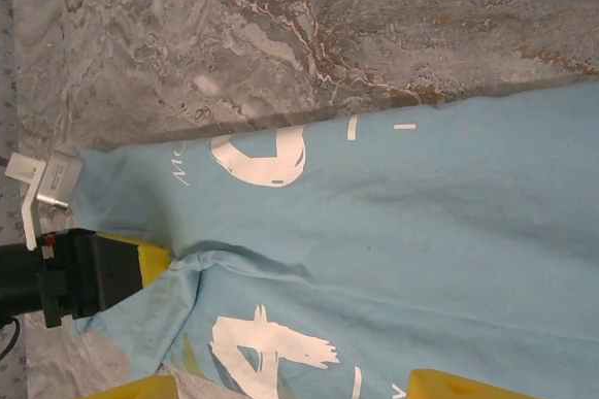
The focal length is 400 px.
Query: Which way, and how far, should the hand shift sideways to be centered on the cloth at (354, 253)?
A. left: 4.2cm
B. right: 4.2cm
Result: B
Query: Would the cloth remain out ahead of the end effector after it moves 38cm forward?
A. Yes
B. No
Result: B
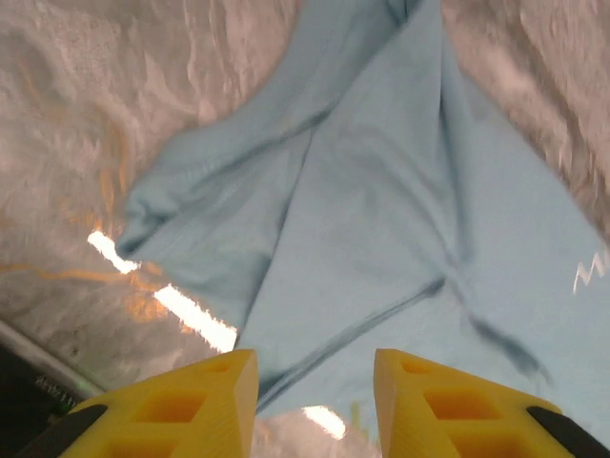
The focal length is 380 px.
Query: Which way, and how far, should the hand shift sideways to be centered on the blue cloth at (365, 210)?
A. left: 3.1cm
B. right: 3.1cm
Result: B
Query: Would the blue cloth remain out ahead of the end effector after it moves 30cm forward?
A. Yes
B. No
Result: B
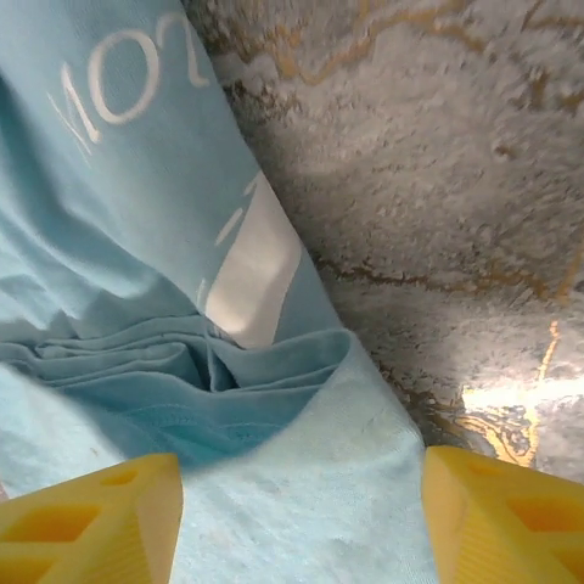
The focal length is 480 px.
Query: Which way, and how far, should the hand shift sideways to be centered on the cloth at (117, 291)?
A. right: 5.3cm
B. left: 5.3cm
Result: B
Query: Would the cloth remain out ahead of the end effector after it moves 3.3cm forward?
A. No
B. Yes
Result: B
